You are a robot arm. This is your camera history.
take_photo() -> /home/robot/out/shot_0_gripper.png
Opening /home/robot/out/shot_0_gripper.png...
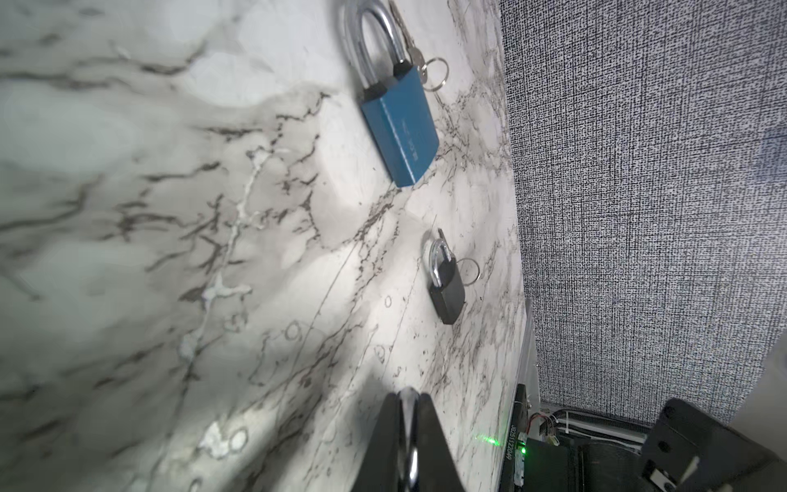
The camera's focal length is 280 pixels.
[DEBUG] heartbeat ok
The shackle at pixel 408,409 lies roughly 1.1 cm from the fingertips.
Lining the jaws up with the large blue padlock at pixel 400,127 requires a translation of 0.1 cm to the left and 7.9 cm up.
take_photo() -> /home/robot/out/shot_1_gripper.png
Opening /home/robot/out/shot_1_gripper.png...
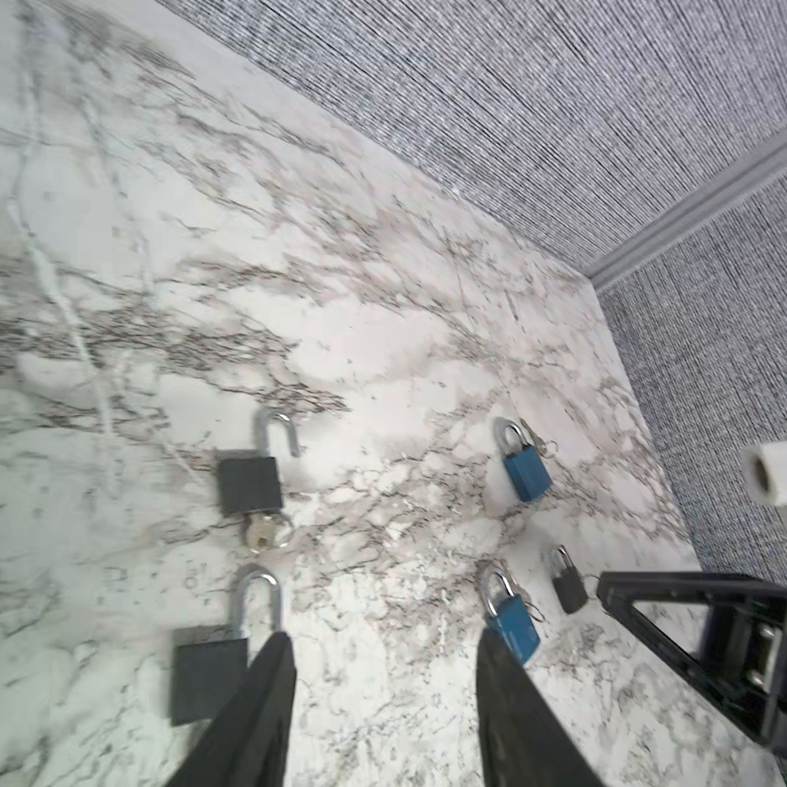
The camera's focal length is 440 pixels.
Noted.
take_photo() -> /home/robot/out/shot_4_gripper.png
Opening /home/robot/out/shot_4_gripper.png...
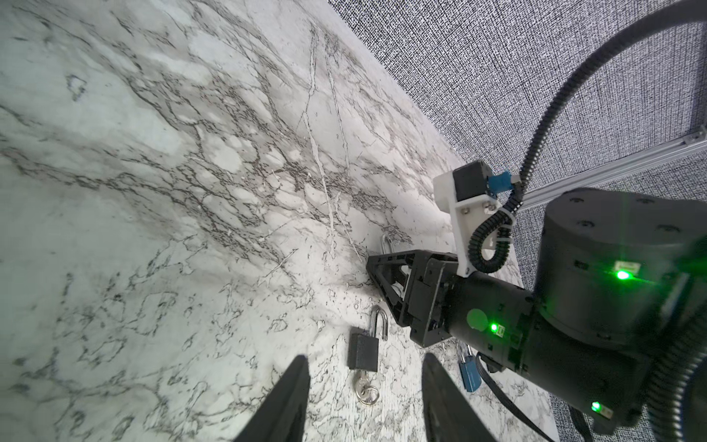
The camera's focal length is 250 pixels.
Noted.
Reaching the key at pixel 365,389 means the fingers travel 0.3 cm to the right, 13.9 cm down and 7.9 cm forward.
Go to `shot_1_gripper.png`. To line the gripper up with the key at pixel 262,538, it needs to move 6.2 cm to the left.
